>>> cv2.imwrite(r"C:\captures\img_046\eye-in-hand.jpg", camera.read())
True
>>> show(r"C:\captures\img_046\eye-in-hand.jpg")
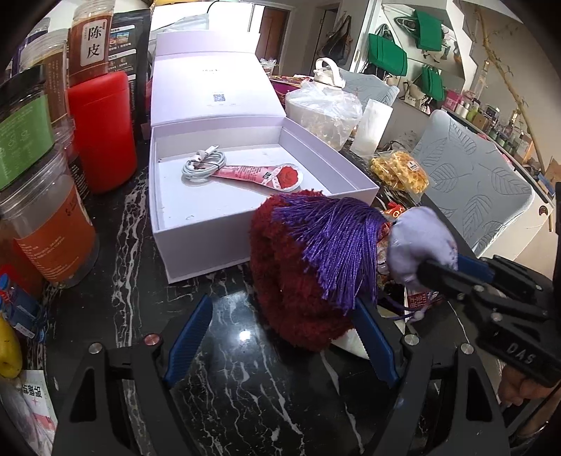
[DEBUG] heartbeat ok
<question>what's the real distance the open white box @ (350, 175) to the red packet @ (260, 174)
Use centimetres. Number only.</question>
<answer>11.4</answer>
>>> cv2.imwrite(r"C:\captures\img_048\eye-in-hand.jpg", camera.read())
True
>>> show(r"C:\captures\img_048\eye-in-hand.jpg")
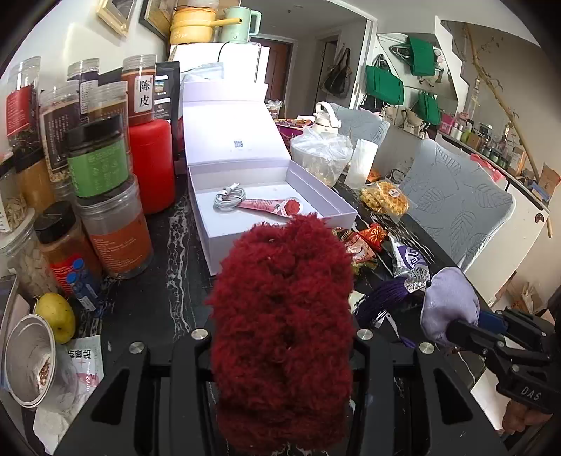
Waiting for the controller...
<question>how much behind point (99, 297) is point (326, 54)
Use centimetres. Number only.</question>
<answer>204.8</answer>
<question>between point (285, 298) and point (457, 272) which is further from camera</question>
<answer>point (457, 272)</answer>
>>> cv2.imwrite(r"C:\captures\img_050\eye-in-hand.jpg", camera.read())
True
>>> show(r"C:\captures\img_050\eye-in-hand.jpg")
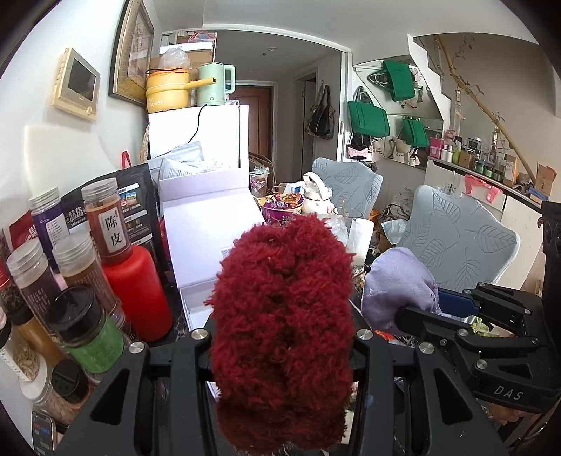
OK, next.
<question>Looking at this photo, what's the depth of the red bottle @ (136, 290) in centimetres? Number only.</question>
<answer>25.8</answer>
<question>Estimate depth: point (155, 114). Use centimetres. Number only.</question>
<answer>78.1</answer>
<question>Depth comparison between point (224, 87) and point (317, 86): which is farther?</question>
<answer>point (317, 86)</answer>
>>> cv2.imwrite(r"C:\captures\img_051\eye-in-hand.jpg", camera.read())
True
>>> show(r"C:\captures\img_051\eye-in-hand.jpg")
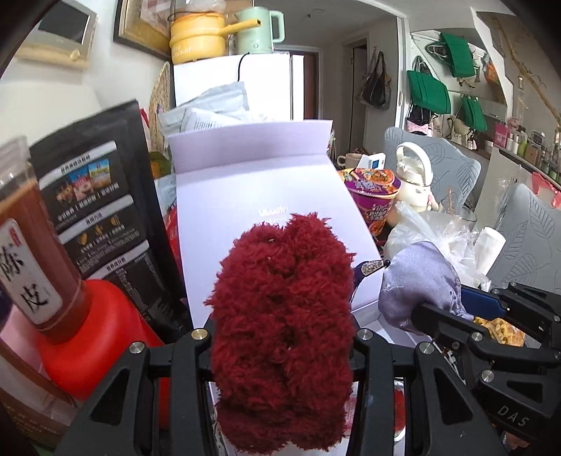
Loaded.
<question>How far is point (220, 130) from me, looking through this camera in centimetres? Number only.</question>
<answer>23.6</answer>
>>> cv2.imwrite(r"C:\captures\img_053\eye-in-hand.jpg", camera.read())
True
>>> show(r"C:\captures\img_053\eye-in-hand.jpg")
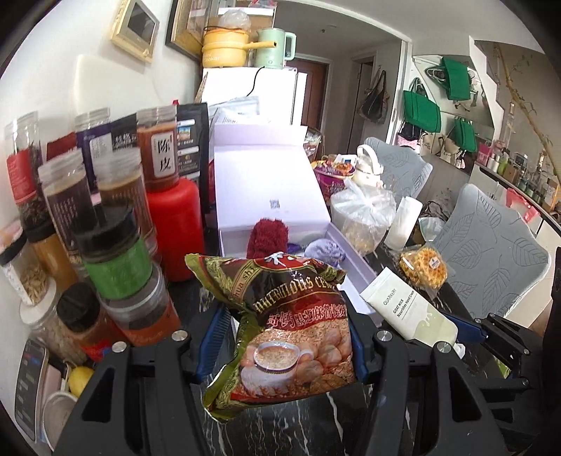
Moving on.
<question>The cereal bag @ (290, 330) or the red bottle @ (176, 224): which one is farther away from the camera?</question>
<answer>red bottle</answer>
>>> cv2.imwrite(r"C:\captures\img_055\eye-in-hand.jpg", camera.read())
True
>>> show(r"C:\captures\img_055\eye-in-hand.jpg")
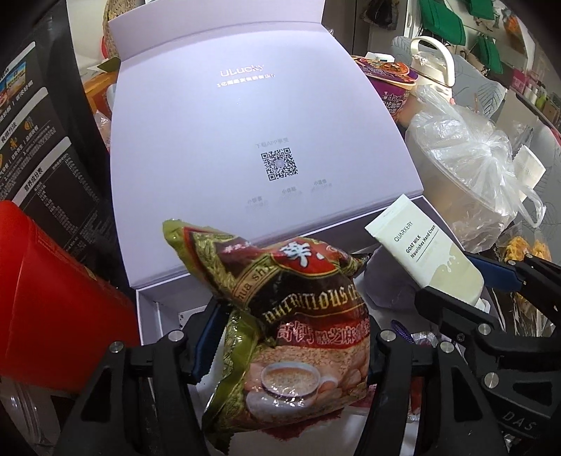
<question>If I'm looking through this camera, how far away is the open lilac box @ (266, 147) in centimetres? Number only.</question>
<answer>12.5</answer>
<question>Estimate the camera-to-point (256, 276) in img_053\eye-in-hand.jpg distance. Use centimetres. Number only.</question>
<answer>9.0</answer>
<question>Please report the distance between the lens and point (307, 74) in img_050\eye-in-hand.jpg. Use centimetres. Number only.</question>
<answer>227.7</answer>
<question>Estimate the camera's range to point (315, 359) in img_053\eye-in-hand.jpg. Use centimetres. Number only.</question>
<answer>7.0</answer>
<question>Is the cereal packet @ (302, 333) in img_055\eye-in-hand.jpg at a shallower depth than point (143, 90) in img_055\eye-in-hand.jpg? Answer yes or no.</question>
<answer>Yes.</answer>
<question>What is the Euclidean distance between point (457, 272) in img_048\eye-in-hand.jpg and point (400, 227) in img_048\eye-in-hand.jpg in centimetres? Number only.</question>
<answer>30.9</answer>
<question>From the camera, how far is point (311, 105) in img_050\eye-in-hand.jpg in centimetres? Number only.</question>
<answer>269.6</answer>
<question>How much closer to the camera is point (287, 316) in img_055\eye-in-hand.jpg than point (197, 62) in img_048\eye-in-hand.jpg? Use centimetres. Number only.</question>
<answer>66.6</answer>
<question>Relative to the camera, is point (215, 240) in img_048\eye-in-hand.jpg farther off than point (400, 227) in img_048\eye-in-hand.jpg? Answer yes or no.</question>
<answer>No.</answer>
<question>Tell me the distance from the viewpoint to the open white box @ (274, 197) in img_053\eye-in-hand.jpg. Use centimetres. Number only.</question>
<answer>42.3</answer>
